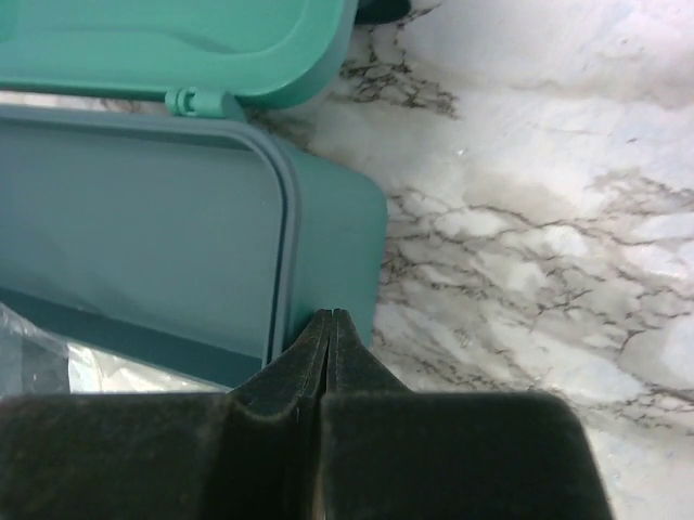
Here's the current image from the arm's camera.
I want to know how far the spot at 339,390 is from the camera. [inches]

3

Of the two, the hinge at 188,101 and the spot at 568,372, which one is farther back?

spot at 568,372

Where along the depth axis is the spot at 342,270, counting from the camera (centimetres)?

17

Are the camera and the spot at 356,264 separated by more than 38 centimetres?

no

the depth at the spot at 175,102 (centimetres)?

14

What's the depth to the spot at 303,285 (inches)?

5

